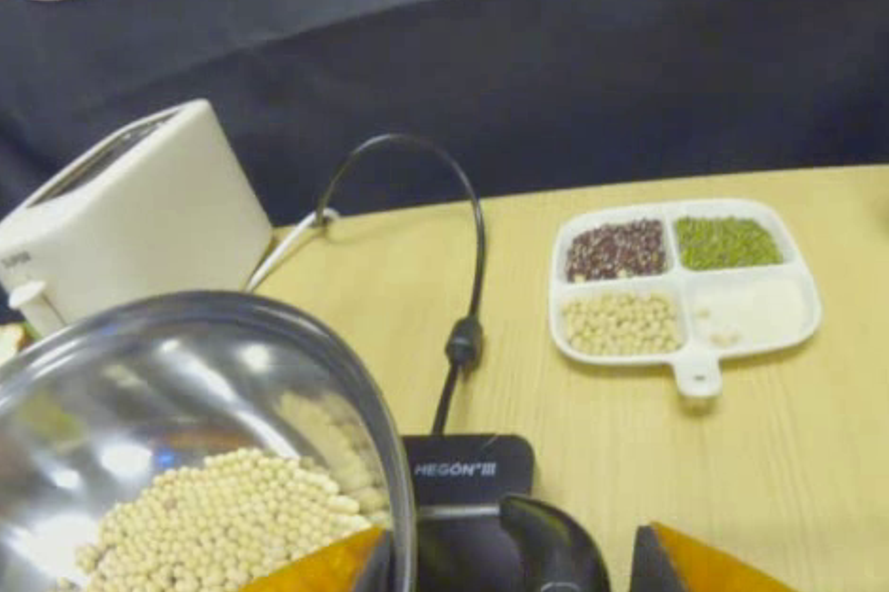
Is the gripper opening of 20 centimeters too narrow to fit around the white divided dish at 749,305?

No.

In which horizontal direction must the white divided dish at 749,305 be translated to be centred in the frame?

Left.

